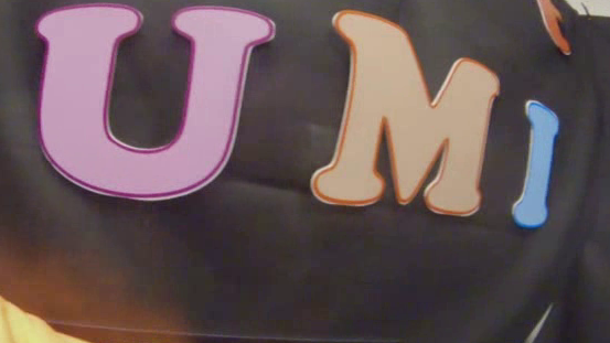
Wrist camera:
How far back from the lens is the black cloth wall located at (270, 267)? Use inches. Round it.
19
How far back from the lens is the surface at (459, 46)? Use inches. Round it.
20
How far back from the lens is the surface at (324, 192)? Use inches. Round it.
18
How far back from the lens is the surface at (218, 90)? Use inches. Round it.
16
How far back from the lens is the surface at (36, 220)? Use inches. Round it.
15
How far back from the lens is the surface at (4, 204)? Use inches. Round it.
15
